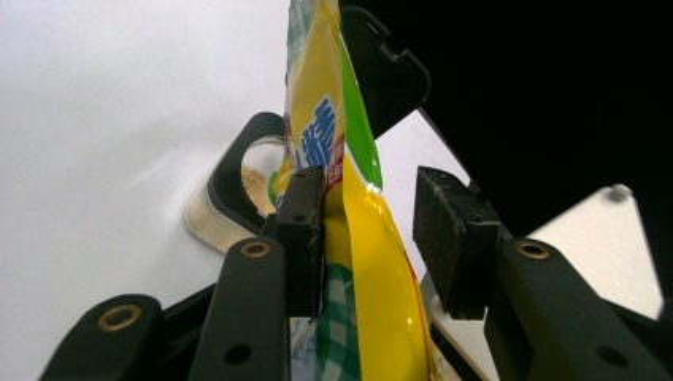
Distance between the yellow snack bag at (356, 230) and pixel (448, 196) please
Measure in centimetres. 2.5 centimetres
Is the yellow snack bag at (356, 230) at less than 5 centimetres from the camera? no
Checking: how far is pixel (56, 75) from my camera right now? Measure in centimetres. 23.2 centimetres
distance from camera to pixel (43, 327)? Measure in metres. 0.189 metres
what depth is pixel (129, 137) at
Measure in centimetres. 24.6 centimetres
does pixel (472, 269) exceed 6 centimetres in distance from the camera yes
